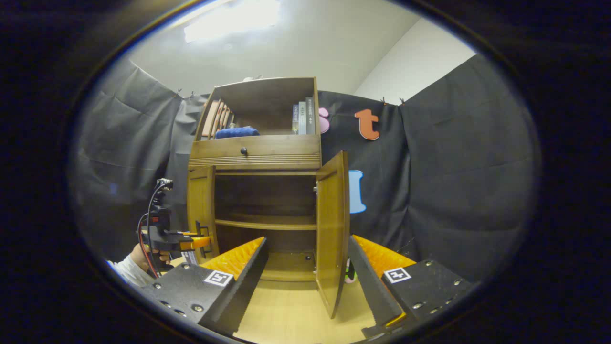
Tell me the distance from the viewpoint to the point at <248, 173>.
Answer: 526 millimeters
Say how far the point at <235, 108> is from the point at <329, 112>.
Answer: 679 millimeters
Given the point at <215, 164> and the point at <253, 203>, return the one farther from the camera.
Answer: the point at <253, 203>
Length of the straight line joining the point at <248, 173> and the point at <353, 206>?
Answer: 669 millimeters
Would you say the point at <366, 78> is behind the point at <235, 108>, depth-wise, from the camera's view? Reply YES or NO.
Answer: YES
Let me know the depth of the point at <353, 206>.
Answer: 906 millimeters
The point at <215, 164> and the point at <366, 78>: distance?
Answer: 2569 millimeters
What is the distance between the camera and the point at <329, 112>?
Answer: 1036 millimeters
